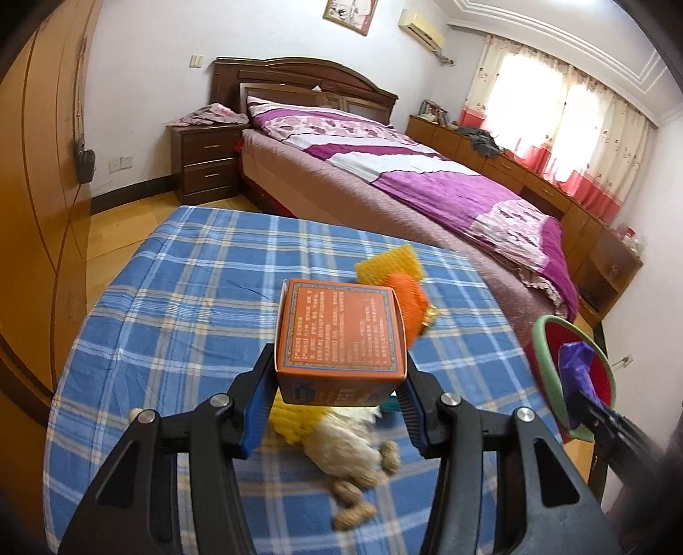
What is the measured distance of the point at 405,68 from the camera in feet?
7.472

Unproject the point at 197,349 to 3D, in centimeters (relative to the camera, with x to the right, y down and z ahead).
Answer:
(-13.3, 6.4, 21.7)

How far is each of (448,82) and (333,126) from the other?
243.3 centimetres

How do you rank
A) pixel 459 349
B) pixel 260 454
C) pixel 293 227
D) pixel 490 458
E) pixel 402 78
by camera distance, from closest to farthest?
pixel 260 454 → pixel 490 458 → pixel 459 349 → pixel 293 227 → pixel 402 78

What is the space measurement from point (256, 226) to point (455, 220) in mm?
698

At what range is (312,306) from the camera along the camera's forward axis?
10.6cm

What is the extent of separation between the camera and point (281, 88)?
155.3 centimetres

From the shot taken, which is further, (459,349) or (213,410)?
(459,349)

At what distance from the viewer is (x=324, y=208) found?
1105 millimetres

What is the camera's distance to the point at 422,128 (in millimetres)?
2881

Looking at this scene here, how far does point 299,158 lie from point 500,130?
2908 mm

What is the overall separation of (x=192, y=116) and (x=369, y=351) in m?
1.804

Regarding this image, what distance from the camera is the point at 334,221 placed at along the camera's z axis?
1090mm

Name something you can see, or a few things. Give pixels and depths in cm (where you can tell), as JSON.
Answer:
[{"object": "blue plaid table", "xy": [179, 308], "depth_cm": 24.4}, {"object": "bag", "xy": [576, 377]}, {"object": "orange box", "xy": [339, 331], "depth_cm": 10.1}]

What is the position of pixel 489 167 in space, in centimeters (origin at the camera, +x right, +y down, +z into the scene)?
(175.9, -134.1, 246.8)

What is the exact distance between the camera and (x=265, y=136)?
135.9 cm

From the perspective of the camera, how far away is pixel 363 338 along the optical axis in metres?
0.100

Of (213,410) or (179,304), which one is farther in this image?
(179,304)
